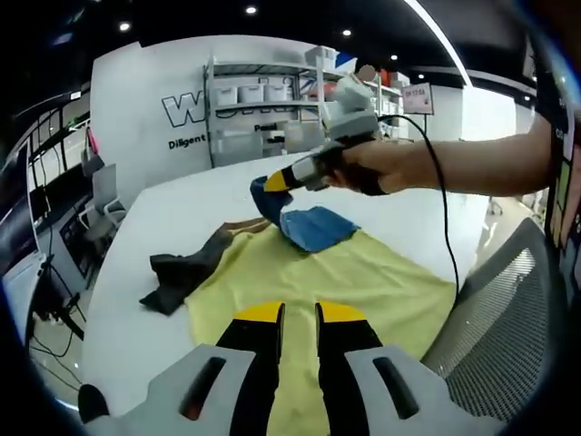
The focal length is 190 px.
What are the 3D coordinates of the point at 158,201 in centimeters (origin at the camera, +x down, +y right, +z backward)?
(-6.7, -56.1, -64.4)

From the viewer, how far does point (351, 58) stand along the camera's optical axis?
2963 millimetres

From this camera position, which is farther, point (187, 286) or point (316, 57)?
point (316, 57)

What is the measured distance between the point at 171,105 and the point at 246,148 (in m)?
1.327

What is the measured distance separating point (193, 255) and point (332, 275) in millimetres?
230

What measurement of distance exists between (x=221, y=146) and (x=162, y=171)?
1013 mm

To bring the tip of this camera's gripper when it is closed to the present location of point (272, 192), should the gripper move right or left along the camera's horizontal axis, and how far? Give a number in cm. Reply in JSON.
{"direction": "left", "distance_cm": 3.1}

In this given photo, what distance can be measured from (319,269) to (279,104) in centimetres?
232.9

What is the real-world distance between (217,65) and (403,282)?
2445mm

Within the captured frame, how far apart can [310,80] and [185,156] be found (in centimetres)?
242.3

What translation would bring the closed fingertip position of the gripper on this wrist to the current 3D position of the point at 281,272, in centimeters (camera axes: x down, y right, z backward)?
(3.7, -1.9, -17.3)

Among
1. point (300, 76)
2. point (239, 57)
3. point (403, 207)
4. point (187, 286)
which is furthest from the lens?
point (300, 76)

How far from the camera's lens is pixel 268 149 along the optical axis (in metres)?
2.189

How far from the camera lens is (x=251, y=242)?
36.8 cm

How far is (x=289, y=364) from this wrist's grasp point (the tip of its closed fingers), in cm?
11.6

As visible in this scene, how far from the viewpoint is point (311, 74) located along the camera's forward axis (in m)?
2.470

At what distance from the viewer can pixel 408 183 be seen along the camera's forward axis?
0.190m

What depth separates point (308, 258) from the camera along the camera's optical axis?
326 mm

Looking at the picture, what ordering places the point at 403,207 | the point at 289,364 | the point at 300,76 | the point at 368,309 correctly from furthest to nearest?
the point at 300,76 → the point at 403,207 → the point at 368,309 → the point at 289,364

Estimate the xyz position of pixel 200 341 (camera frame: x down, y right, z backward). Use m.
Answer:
(0.155, -0.120, -0.184)

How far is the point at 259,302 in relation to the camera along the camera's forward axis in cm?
24.5

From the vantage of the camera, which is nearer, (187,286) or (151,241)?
(187,286)

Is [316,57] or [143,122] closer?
[143,122]

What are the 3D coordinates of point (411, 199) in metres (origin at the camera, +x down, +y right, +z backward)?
(-0.058, 0.373, -0.536)

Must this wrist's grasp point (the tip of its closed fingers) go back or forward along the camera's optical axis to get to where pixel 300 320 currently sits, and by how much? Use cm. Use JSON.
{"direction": "forward", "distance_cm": 9.5}

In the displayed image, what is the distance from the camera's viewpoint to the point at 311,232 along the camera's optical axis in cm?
39.2

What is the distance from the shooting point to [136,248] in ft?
1.179
